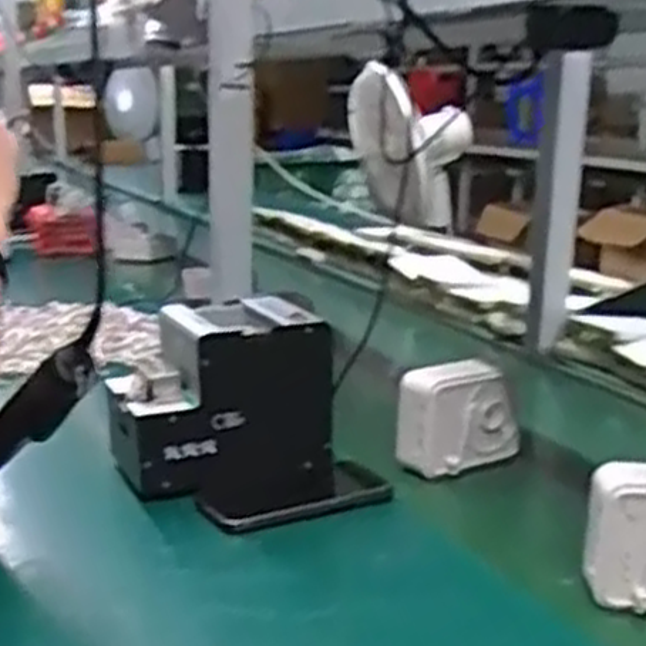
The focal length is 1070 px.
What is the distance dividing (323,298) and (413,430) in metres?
1.238

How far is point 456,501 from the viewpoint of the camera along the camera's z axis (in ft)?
3.181

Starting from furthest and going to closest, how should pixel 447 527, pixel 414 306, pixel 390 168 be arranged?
pixel 390 168
pixel 414 306
pixel 447 527

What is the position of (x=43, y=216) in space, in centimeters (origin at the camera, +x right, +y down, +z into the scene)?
(-60.5, -23.0, 229.9)

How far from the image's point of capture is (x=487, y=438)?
1045 millimetres

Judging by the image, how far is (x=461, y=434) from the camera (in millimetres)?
1006

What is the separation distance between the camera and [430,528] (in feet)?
2.878

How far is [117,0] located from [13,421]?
1192 mm

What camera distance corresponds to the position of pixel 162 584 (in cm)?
79.0

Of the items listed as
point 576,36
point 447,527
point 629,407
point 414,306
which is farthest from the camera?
point 414,306

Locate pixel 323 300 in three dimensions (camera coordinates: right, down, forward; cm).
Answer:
(0.1, -4.5, 223.3)

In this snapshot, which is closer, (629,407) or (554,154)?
(629,407)

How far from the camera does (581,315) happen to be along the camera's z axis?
148.7 cm

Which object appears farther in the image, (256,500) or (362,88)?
(362,88)

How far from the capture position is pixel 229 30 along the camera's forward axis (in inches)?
50.67

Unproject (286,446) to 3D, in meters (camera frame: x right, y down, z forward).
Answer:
(-0.032, 0.110, 0.943)

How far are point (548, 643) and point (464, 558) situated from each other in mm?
128

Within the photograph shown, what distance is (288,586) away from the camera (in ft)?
2.515

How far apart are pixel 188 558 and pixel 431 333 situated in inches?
36.66

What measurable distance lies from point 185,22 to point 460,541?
0.801 meters

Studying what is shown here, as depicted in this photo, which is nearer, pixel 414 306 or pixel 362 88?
pixel 414 306

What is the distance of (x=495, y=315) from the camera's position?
1.617 m

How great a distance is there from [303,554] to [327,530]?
1.95 inches
